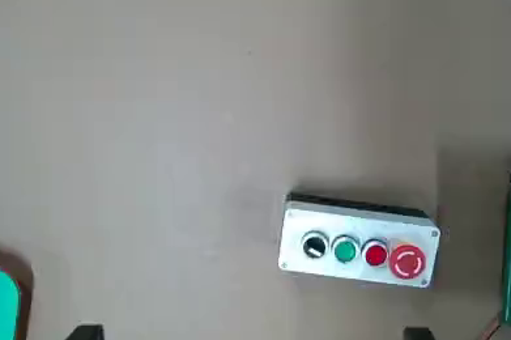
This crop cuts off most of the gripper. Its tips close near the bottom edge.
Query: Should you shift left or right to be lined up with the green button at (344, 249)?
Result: Right
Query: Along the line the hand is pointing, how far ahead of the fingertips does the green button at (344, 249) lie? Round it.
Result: Roughly 38 cm
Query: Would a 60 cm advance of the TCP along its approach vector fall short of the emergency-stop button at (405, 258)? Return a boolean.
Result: False
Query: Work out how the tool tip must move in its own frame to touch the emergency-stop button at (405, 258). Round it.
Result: 13 cm right, 9 cm down and 38 cm forward
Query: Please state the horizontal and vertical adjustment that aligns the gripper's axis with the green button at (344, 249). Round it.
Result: 7 cm right and 8 cm down
